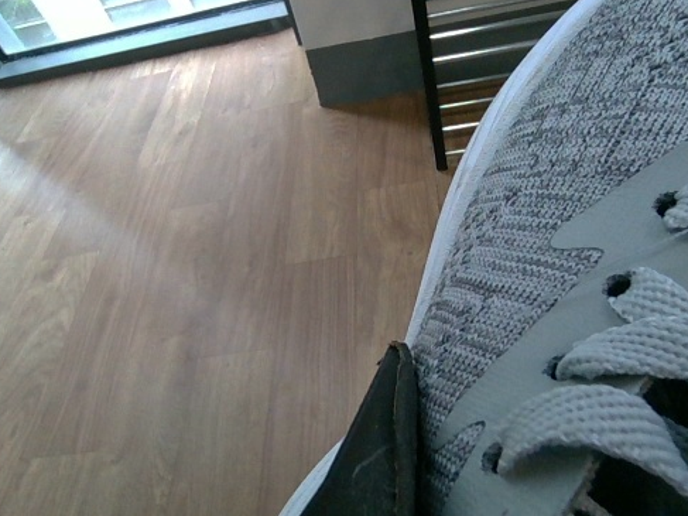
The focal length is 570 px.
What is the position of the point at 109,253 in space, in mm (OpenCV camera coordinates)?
(-371, -7, 904)

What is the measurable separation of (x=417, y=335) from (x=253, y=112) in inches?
40.43

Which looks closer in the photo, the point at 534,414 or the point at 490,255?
the point at 534,414

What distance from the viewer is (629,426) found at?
2.39 inches

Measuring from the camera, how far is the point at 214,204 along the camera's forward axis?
3.004 feet

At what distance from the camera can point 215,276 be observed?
81.3 cm

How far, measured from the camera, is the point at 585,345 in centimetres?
6.8

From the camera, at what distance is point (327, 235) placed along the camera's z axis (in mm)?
805

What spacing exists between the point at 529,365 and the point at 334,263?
697 mm

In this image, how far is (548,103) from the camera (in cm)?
10.2

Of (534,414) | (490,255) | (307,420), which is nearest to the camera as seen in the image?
(534,414)

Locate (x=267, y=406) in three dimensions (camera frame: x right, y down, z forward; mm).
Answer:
(-89, 173, 668)

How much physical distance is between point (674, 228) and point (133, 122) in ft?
3.987

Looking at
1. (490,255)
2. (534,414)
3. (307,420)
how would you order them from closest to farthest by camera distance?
(534,414), (490,255), (307,420)

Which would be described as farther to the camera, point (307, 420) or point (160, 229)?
point (160, 229)

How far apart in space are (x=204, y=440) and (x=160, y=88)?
838 millimetres

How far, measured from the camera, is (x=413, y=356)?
3.69 inches

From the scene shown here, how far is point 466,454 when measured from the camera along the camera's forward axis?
2.77 inches

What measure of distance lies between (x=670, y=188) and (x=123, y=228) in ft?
3.118

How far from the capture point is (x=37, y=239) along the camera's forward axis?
97.3cm

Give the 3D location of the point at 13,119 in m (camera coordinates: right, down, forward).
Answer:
(-0.756, -0.317, 1.297)

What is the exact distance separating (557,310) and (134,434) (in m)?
0.709

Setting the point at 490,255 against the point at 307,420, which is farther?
the point at 307,420
